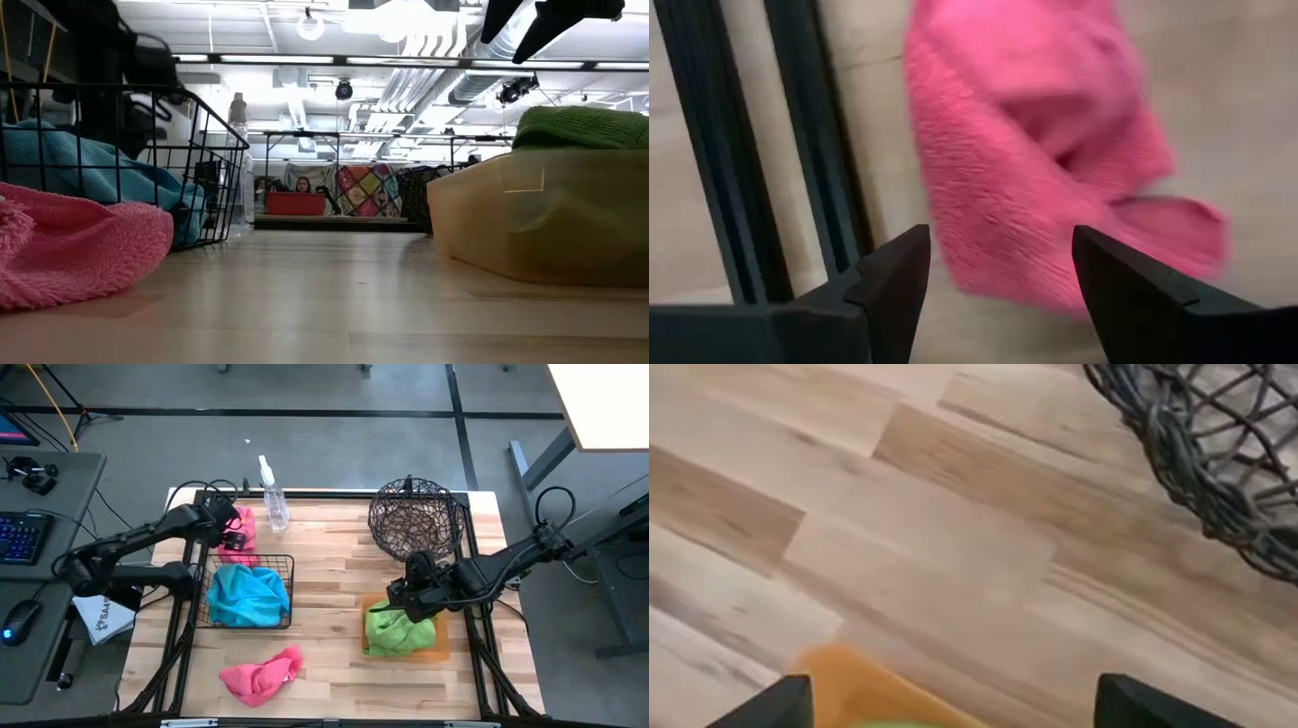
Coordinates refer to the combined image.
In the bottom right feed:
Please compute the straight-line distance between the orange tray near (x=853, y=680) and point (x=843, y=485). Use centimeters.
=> About 11.9 cm.
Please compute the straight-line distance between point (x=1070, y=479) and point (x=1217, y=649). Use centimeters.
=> About 11.5 cm.
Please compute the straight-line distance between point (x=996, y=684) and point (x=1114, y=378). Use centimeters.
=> About 15.6 cm.
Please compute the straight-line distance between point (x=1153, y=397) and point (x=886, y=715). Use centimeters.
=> About 18.1 cm.
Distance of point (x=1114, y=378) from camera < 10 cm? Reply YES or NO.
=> NO.
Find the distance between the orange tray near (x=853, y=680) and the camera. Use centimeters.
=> About 30.2 cm.
